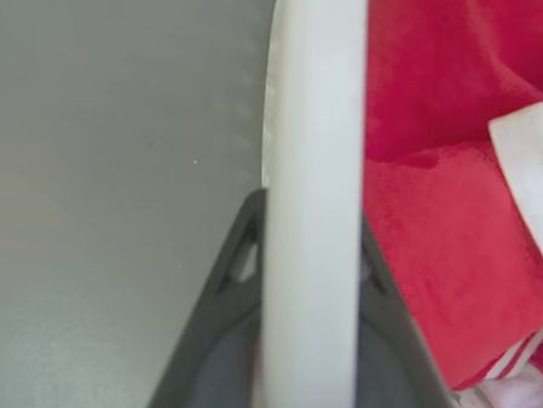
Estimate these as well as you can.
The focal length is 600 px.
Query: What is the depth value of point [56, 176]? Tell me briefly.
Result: About 0.216 m from the camera.
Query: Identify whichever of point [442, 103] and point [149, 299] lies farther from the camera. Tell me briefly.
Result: That would be point [149, 299].
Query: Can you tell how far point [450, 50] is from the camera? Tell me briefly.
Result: Close to 0.171 m.
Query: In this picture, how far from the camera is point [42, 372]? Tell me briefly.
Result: Around 0.232 m.
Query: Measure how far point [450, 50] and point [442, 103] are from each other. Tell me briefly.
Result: About 0.016 m apart.
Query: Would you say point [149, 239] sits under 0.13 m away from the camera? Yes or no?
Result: No
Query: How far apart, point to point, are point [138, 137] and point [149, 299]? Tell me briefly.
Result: 0.064 m
